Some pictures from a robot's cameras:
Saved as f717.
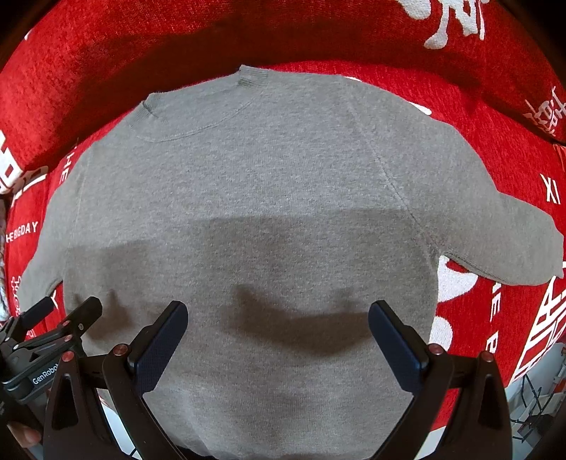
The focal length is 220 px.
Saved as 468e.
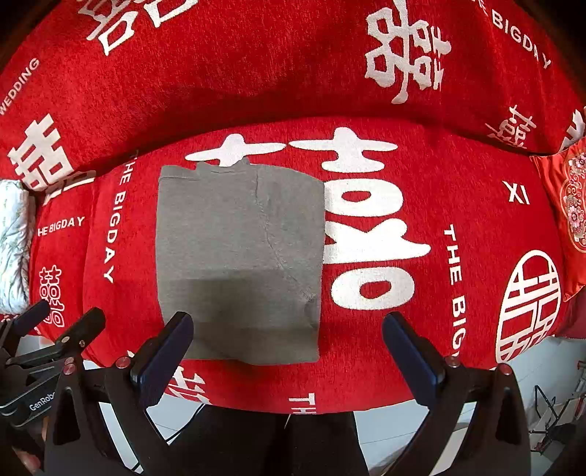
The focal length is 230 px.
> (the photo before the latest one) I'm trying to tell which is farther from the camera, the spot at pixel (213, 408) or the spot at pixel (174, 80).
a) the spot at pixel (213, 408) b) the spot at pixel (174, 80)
b)
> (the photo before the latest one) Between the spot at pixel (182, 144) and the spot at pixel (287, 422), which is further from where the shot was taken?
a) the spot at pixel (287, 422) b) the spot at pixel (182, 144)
b)
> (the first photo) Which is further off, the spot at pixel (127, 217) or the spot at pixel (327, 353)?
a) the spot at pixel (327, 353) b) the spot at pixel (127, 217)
b)
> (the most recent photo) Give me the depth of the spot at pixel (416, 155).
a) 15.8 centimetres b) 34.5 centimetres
b)
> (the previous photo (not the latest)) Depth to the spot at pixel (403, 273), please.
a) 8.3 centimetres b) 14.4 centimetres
b)
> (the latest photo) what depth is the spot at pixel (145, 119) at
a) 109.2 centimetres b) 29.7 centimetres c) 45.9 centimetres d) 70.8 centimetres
b)
